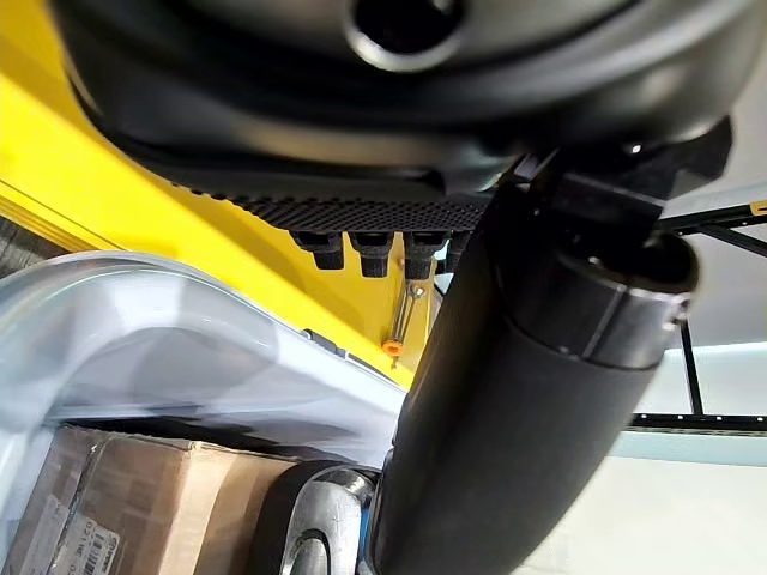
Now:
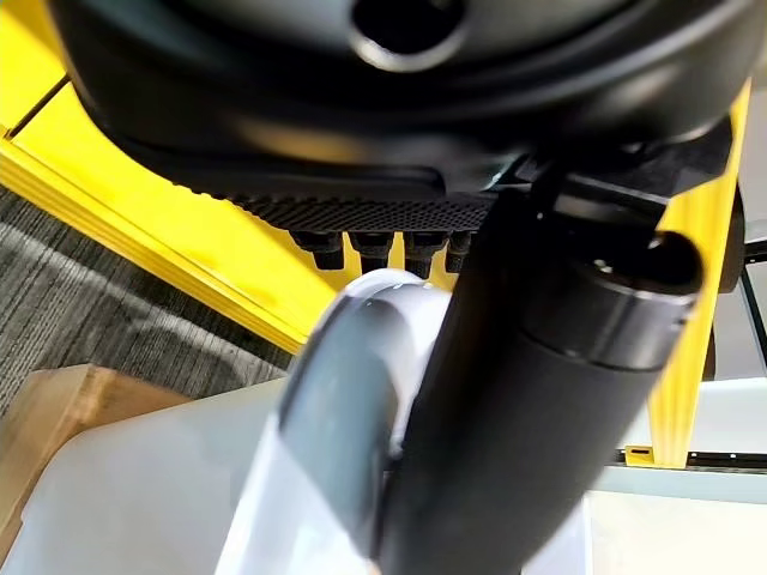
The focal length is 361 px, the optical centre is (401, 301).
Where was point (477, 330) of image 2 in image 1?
on the gripper
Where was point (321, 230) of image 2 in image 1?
on the gripper
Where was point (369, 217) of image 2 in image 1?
on the gripper
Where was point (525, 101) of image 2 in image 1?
on the gripper
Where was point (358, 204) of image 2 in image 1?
on the gripper
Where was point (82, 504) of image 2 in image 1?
out of view
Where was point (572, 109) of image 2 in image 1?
on the gripper
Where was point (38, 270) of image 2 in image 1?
out of view
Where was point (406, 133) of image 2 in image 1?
on the gripper
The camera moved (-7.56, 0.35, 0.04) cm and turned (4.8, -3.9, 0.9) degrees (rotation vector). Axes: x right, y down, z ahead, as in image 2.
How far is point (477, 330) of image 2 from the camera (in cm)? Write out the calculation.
Match in image 1: it moves with the camera, so can't triangulate
Estimated depth ≈ 6.1 cm
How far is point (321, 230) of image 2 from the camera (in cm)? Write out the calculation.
Match in image 1: it moves with the camera, so can't triangulate
Estimated depth ≈ 9.2 cm
